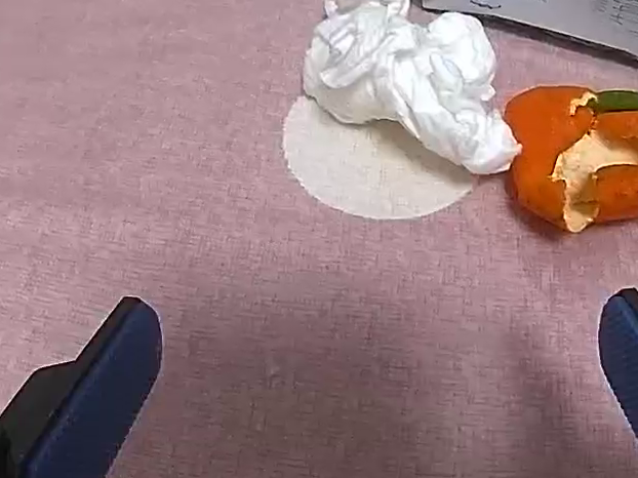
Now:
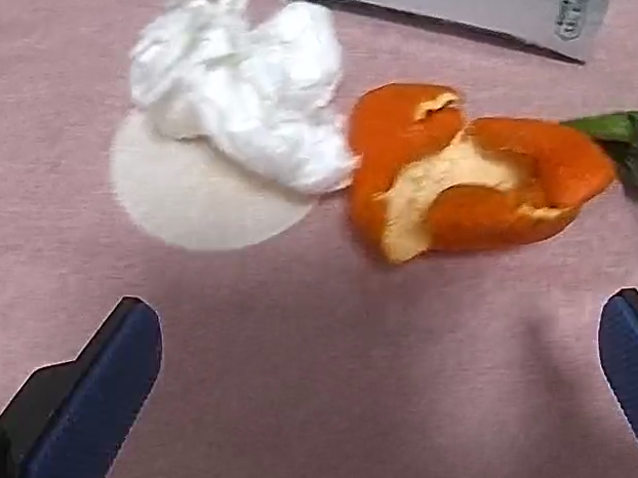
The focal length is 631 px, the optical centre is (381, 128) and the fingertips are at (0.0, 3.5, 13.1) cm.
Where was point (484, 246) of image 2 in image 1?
[637, 214]
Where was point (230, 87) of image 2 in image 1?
[414, 77]
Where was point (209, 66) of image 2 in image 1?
[397, 57]
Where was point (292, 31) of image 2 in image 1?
[450, 36]
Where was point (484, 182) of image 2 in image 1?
[625, 164]
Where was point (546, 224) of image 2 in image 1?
out of view
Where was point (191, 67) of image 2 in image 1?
[384, 56]
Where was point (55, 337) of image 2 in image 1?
[237, 294]
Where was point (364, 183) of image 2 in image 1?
[526, 166]
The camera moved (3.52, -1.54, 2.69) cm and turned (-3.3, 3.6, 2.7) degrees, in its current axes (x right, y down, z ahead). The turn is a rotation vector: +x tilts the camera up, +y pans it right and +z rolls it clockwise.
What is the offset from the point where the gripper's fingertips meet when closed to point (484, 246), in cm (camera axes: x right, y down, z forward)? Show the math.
Same point in image 1: (637, 214)
Lens distortion: too large to triangulate
Depth ≈ 15.6 cm
Right of the camera = (x - centre x) * depth / focal length = (484 - 381) * 15.6 / 631 = 2.5 cm
Down from the camera = (y - centre y) * depth / focal length = (246 - 128) * 15.6 / 631 = 2.9 cm
From the fingertips = (right, down, depth) - fingertips = (2.5, 2.9, 15.6) - (0.0, 3.5, 13.1) = (2.5, -0.6, 2.5) cm
Between the fingers? no
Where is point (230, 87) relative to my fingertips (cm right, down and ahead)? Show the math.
Same point in image 1: (414, 77)
Lens distortion: small
Corrected for the turn = (414, 77) rotated by (3.3, -3.6, -2.7) degrees = (371, 40)
Parallax in x = 371 - 230 = 141 px
Pixels from centre = 371 - 381 = -10 px
Depth = (focal length * move right - pixels from centre * move ahead) / parallax = (631 * 3.52 - (-10) * 2.69) / 141 = (2221.12 - (-26.9)) / 141 = 2248.02 / 141 = 15.9 cm
Right of the camera = (x - centre x) * depth / focal length = (230 - 381) * 15.9 / 631 = -3.8 cm
Down from the camera = (y - centre y) * depth / focal length = (87 - 128) * 15.9 / 631 = -1.0 cm
From the fingertips = (right, down, depth) - fingertips = (-3.8, -1.0, 15.9) - (0.0, 3.5, 13.1) = (-3.8, -4.5, 2.8) cm
Between the fingers? no
